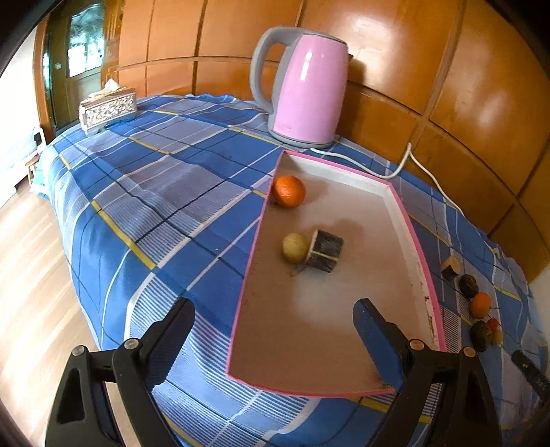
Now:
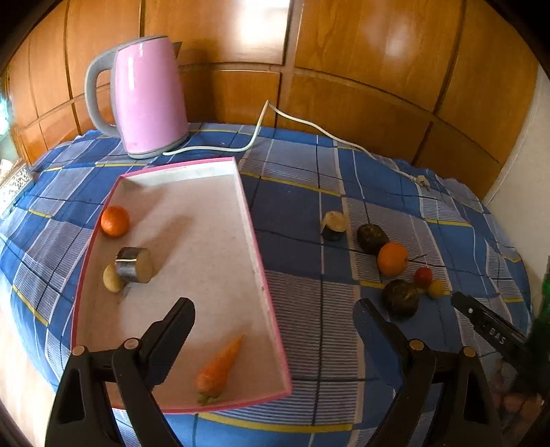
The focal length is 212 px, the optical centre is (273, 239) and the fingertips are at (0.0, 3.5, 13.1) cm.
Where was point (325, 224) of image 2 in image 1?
[449, 264]
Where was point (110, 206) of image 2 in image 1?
[288, 174]
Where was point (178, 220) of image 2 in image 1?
[347, 218]
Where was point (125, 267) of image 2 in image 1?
[331, 243]
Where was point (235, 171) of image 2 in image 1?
[395, 197]
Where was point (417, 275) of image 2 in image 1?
[489, 323]
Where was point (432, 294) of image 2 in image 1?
[494, 340]
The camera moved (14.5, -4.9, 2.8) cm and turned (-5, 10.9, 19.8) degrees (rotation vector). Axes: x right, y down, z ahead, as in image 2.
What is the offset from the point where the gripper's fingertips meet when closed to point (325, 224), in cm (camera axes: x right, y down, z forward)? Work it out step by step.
Match in image 1: (449, 264)
Lens distortion: too large to triangulate
Depth ≈ 24.8 cm
Right of the camera ≈ 6.3 cm
Down from the camera ≈ -1.8 cm
Offset = (right, down, depth) - fingertips = (6.3, -1.8, 24.8) - (0.0, 3.5, 13.1) = (6.3, -5.3, 11.7) cm
Between the fingers? no
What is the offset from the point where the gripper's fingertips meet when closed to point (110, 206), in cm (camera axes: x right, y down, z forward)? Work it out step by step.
Match in image 1: (288, 174)
Lens distortion: too large to triangulate
Depth ≈ 22.1 cm
Right of the camera ≈ -22.0 cm
Down from the camera ≈ -4.5 cm
Offset = (right, down, depth) - fingertips = (-22.0, -4.5, 22.1) - (0.0, 3.5, 13.1) = (-22.0, -8.0, 9.0) cm
Between the fingers? no
